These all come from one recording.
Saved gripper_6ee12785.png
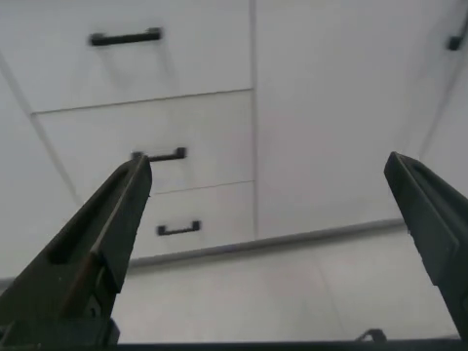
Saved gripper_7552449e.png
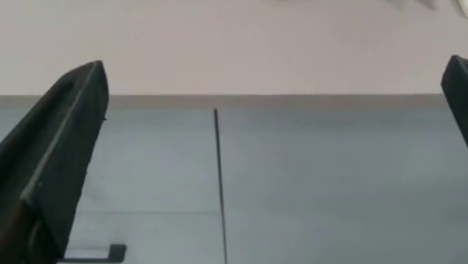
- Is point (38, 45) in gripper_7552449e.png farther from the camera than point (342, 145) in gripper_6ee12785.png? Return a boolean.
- false
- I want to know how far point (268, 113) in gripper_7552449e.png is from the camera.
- about 0.358 metres
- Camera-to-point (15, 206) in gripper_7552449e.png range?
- about 0.081 metres
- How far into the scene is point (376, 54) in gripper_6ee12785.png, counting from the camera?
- about 0.545 metres
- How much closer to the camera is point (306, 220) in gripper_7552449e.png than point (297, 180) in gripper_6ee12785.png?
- 0.165 metres
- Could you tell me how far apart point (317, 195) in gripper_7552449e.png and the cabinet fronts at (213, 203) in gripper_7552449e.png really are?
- about 0.113 metres
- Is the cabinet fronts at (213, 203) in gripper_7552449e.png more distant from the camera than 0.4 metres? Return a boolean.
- true
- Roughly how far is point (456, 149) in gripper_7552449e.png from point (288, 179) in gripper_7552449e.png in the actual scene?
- about 0.158 metres
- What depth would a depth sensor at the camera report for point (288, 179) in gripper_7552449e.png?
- about 0.458 metres
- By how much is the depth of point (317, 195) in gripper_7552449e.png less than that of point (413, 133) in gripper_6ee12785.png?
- 0.180 metres
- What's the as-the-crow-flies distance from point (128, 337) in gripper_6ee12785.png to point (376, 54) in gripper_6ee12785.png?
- about 0.799 metres
